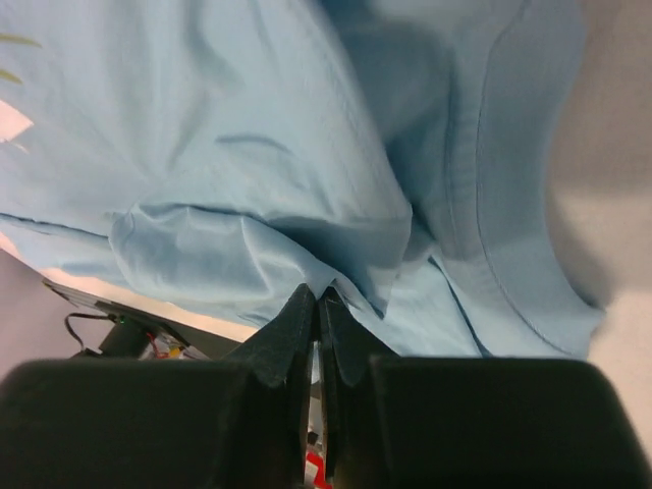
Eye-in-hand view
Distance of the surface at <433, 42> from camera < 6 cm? no
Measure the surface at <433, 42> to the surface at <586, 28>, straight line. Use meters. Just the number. 0.030
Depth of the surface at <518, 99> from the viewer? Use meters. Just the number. 0.091
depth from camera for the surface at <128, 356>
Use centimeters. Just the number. 60.3
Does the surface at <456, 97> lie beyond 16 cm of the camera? no
